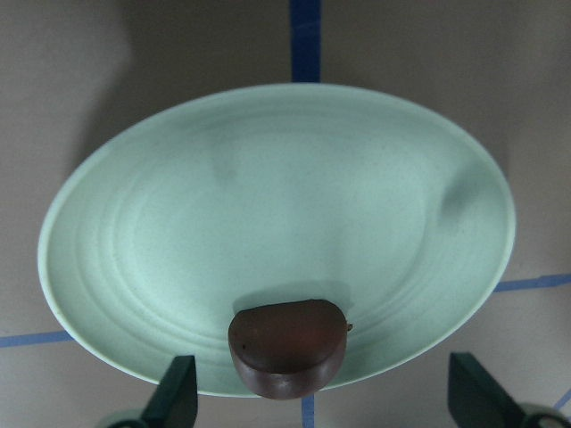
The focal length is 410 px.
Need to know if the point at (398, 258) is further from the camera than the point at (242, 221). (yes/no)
yes
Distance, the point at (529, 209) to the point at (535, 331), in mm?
Somewhere around 130 millimeters.
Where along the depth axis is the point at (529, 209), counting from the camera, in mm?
Looks like 199 millimeters.
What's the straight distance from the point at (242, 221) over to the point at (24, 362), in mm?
approx 172 millimeters
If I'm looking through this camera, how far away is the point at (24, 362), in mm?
It's roughly 243 millimeters from the lens.
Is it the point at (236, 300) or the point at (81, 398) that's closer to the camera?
The point at (236, 300) is in front.
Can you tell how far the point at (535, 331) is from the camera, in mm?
I'd estimate 283 millimeters.
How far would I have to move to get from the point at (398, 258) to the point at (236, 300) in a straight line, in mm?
The distance is about 87 millimeters.
